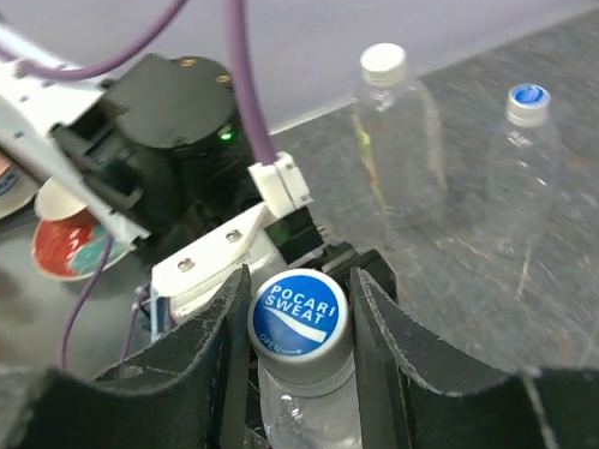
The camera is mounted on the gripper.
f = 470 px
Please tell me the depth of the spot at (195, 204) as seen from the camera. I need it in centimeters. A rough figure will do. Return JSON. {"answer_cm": 24}
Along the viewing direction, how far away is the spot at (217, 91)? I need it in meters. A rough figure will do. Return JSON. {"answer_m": 0.22}
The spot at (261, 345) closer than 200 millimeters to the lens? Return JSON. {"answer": true}
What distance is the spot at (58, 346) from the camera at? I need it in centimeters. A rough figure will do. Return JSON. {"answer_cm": 64}
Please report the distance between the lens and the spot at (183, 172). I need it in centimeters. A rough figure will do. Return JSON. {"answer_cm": 22}
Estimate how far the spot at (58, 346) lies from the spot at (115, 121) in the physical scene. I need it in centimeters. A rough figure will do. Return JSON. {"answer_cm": 53}
